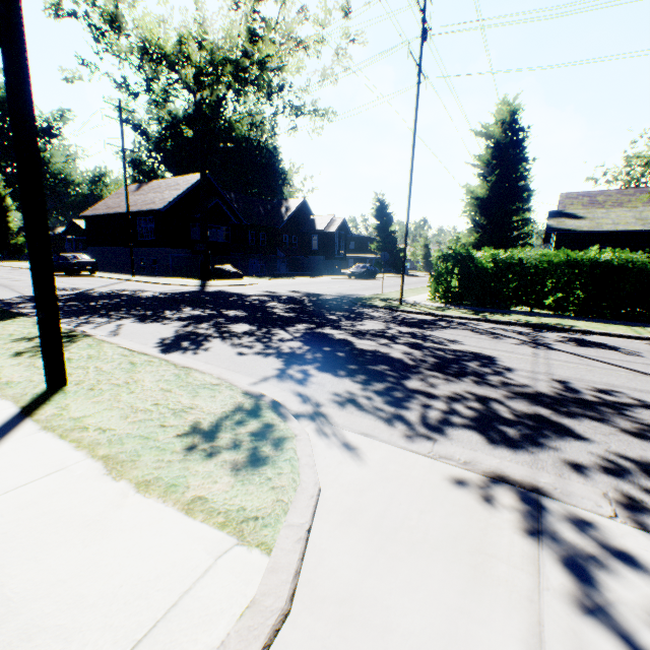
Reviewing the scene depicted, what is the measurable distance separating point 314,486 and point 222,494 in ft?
2.20

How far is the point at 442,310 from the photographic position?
12.5 metres

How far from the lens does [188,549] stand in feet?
6.25

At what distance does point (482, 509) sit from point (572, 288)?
519 inches

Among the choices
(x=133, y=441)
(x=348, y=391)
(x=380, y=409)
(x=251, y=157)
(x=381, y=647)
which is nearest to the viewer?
(x=381, y=647)

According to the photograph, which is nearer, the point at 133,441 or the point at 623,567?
the point at 623,567

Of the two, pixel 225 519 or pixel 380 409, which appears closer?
pixel 225 519

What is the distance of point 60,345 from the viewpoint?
405 centimetres

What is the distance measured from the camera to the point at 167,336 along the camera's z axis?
290 inches

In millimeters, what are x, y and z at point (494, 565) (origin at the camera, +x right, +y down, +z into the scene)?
(1007, 1430, 1936)

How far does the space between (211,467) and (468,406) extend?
3166mm

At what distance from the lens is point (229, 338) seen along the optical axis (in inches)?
290

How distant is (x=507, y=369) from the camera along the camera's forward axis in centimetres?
581

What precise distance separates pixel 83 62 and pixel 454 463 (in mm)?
27208

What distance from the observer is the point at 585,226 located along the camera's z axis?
22.7 metres

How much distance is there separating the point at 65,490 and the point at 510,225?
68.2 ft

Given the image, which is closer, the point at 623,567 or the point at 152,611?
the point at 152,611

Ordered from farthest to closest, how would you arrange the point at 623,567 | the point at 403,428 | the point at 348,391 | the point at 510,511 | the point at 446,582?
the point at 348,391 → the point at 403,428 → the point at 510,511 → the point at 623,567 → the point at 446,582

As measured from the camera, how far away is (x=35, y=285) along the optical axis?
3818 millimetres

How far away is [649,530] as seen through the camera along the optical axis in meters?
2.25

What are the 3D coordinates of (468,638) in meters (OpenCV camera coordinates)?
(0.68, 1.49, 1.55)

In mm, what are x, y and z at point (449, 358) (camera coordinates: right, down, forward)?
(2443, 648, 6383)

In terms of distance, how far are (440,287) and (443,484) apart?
544 inches
